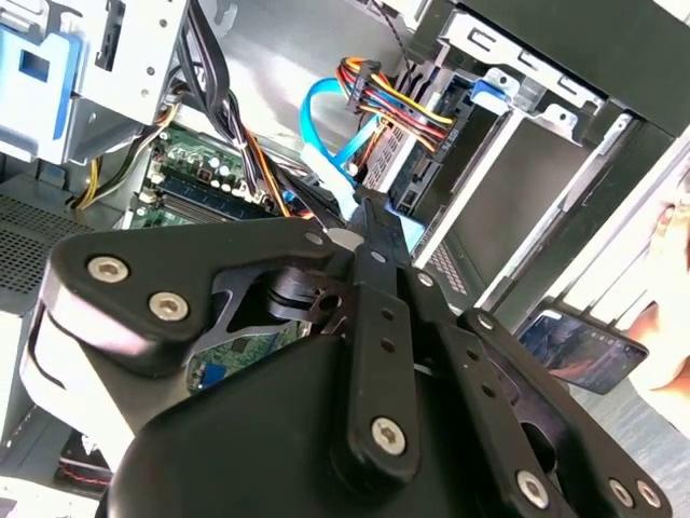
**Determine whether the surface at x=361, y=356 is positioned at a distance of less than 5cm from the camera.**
No.

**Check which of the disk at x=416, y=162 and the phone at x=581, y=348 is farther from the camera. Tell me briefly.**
the phone

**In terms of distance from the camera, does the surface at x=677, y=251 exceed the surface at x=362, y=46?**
Yes.

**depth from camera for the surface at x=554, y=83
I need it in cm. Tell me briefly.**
18.4cm, roughly.

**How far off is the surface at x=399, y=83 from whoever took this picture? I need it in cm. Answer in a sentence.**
It's 29.4cm away.

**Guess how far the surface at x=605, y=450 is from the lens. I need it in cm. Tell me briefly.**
8.8cm from the camera.

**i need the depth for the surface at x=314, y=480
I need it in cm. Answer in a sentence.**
The camera is 6.1cm from the surface at x=314, y=480.

